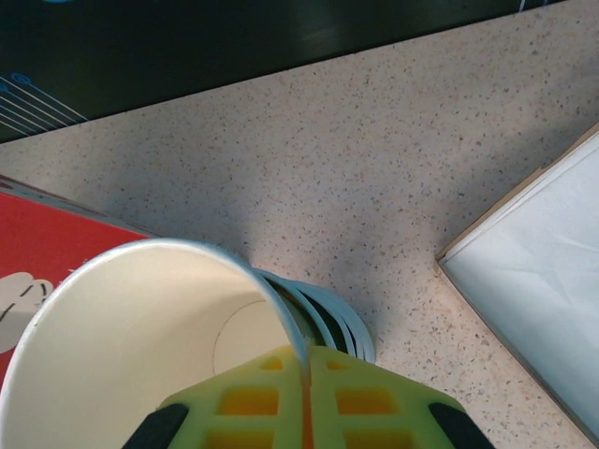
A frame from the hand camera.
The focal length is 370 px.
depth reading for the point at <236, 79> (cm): 41
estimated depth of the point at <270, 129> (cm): 38
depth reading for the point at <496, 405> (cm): 26
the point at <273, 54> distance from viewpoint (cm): 37
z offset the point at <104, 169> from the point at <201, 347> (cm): 29
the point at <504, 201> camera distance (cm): 25
